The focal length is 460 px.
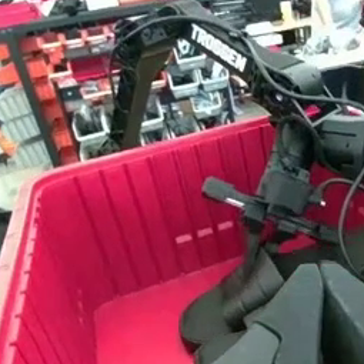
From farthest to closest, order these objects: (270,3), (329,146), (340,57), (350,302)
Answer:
(270,3)
(340,57)
(329,146)
(350,302)

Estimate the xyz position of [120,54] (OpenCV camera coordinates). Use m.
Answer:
(-0.082, -0.179, 0.684)

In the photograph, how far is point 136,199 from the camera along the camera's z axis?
2.026 ft

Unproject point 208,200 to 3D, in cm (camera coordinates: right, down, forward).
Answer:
(3.9, 2.6, 63.2)

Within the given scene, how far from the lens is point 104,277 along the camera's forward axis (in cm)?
62.5

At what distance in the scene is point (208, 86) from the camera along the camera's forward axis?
244.7cm

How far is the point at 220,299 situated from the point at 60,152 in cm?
246.3

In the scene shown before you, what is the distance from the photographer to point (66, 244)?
1.886 feet

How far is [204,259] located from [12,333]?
1.206 ft

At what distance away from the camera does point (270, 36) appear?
274.0cm

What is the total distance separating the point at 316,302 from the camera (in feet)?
0.254

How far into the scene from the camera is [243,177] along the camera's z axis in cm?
63.2

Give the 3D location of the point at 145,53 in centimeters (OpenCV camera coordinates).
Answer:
(-4.7, -17.6, 66.1)

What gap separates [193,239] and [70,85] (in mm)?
2073

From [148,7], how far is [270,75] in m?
1.962

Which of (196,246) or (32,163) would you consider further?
(32,163)

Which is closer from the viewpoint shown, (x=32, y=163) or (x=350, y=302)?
(x=350, y=302)

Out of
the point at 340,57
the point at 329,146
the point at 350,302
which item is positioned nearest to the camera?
the point at 350,302

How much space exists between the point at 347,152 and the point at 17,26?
8.074 ft

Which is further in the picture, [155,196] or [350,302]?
[155,196]

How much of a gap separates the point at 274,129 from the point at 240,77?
0.090 m

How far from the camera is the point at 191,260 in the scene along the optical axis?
650 millimetres

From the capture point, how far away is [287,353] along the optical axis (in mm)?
60
